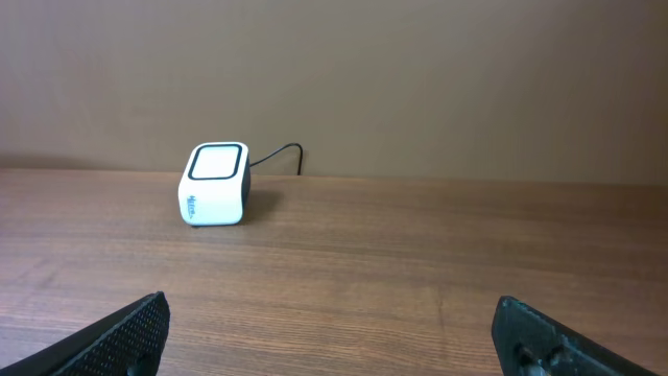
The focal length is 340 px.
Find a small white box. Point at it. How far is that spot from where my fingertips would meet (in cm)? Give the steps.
Where the fingertips would meet: at (330, 311), depth ≈ 9.5 cm
Small white box: at (214, 186), depth ≈ 47.2 cm
Ahead = object depth − fingertip depth = 47.2 − 9.5 = 37.7 cm
Right of the fingertips ≈ -16.2 cm
Down from the fingertips ≈ -3.5 cm
Total distance = √(ahead² + right² + down²) = √(37.7² + (-16.2)² + (-3.5)²) = 41.2 cm
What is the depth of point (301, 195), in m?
0.57
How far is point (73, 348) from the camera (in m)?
0.06
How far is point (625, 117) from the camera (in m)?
0.54
